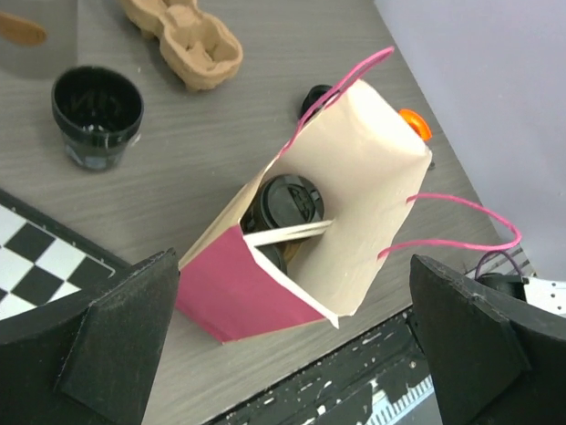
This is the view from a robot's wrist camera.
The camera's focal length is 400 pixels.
- Please report the distance between the lens and the pale strip seen at (287,233). Report lengths in millimeters. Number only.
= 401
- camera to pixel (375,268) distance pls
Report lengths in millimeters. Number only.
= 317
- Pixel (375,268) from the pale strip seen at (287,233), distance? Report lengths in millimeters. Number only.
= 112
